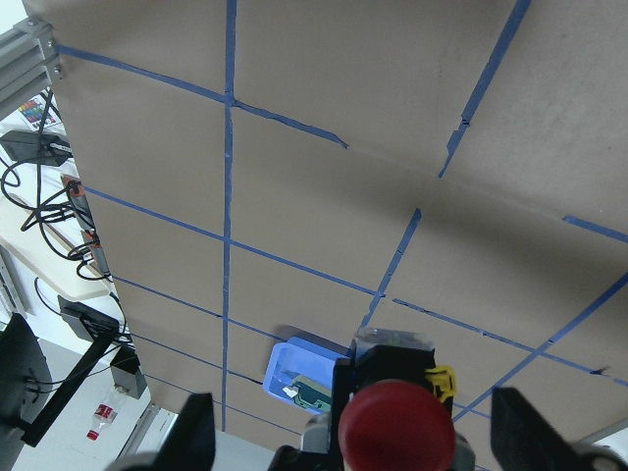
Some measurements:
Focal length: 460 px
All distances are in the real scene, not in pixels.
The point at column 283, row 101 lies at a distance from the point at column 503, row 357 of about 49.4 cm.
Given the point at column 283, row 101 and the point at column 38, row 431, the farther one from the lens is the point at column 38, row 431.
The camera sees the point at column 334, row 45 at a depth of 41.6 cm.
